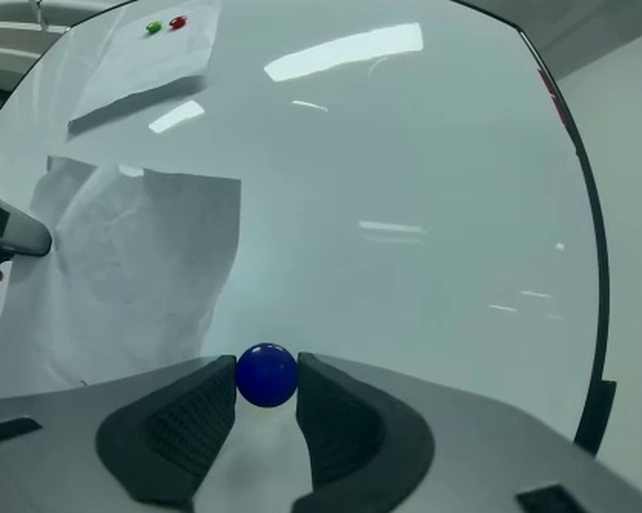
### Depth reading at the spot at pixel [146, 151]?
Roughly 6.2 inches.

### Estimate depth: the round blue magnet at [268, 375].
Roughly 3.8 inches.

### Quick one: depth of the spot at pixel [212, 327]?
Roughly 5.2 inches.

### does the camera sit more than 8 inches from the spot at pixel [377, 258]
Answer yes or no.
No.

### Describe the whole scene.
A gripper with dark fingers faces a glossy white board with a dark edge, holding a small round blue object. Two pale sheets are on the left side of the board, and the upper one has a green and a red magnet near its top. Bright reflections show on the board's surface, and a grey, rounded object reaches in from the left edge.

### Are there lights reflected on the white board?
Yes, several bright reflections.

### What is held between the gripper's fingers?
A round, shiny blue magnet or ball.

